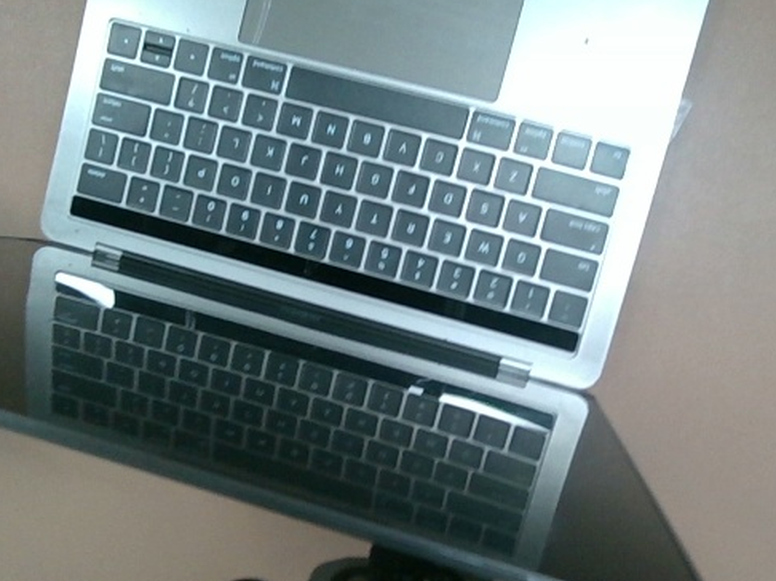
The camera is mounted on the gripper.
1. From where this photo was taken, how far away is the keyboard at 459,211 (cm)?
Around 30.5 cm.
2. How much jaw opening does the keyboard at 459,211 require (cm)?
Around 10.0 cm.
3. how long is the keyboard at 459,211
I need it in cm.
Around 27.2 cm.
